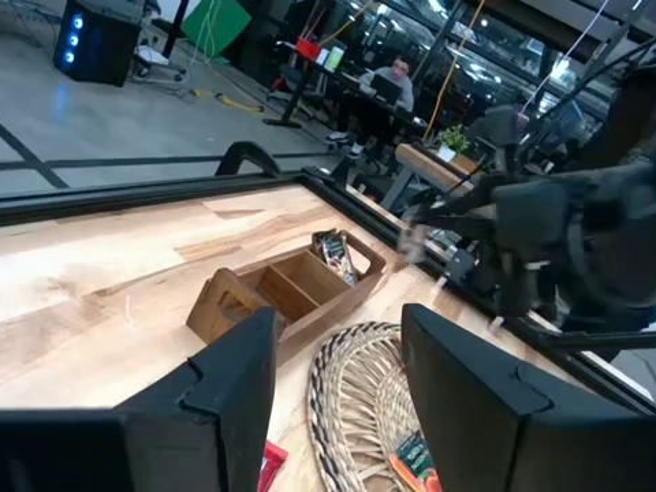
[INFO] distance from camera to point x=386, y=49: 3.86 m
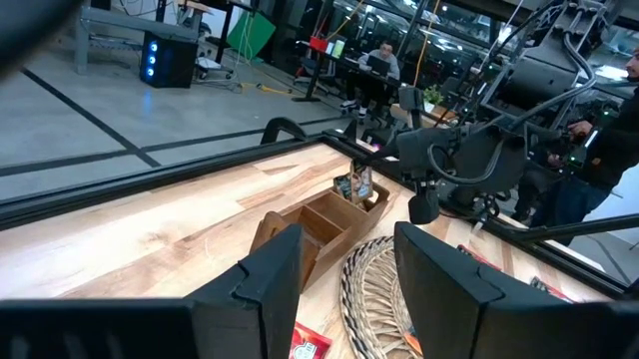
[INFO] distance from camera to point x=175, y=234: 0.36 m
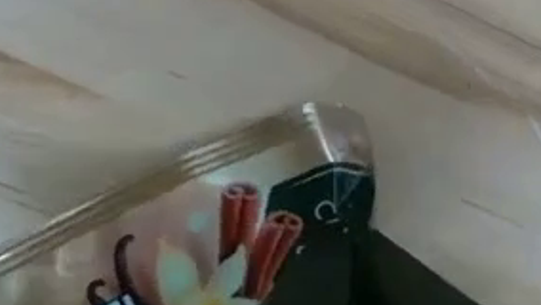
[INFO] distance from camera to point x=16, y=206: 0.10 m
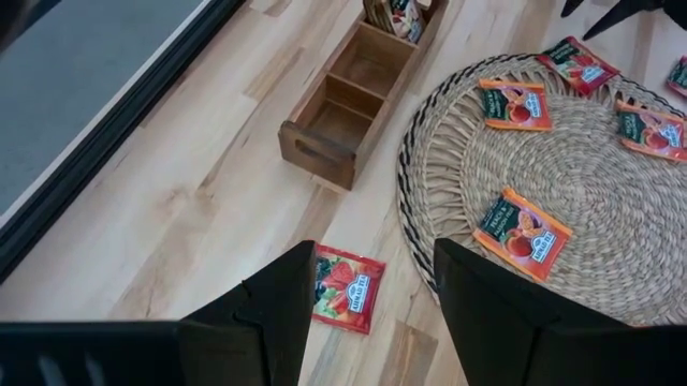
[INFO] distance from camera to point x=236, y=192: 0.34 m
